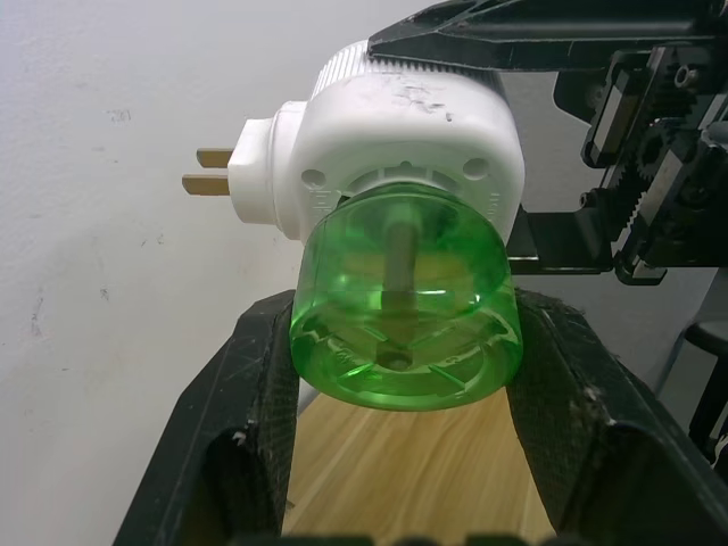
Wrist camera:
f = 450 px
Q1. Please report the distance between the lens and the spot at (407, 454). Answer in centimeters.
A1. about 36.8 centimeters

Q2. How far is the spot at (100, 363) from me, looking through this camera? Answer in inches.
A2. about 9.4 inches

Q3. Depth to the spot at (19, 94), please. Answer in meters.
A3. about 0.184 meters

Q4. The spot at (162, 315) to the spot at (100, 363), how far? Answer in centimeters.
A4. about 4.3 centimeters

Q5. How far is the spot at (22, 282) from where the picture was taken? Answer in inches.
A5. about 7.8 inches

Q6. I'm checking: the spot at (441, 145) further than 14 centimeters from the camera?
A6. no

